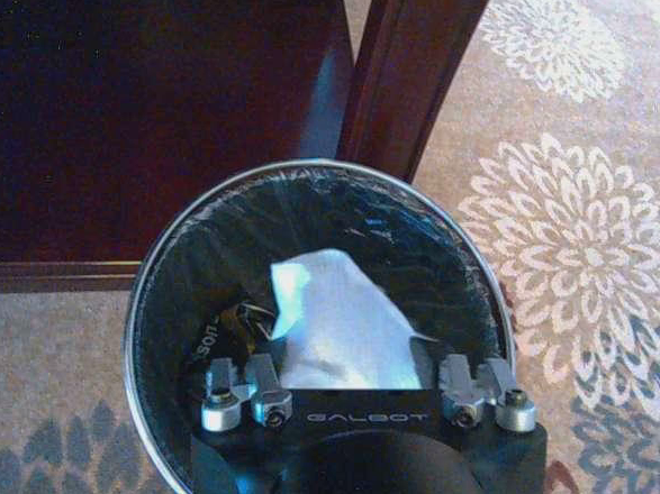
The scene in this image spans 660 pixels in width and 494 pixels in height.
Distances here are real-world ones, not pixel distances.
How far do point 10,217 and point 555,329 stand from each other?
65.2 centimetres

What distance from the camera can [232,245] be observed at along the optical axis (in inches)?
12.59

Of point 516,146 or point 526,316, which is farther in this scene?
point 516,146

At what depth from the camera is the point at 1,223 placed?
42.3 cm

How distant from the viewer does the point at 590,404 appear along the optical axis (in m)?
0.550

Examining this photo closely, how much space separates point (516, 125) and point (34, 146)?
695 millimetres

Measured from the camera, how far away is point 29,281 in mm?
447

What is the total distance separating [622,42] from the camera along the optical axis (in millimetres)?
918

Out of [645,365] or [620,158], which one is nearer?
[645,365]

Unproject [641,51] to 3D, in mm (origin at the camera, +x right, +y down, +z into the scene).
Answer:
(657, -414, 919)

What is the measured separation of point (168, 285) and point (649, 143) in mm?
891

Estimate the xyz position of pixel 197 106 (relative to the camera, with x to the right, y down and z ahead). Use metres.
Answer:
(-0.160, -0.170, 0.529)

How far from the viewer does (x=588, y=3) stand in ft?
3.120

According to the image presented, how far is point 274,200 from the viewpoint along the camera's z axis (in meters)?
0.302

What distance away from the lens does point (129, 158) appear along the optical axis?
48.1 cm

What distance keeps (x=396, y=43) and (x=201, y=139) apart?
29.0cm

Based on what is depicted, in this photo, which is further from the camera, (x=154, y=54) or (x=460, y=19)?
(x=154, y=54)
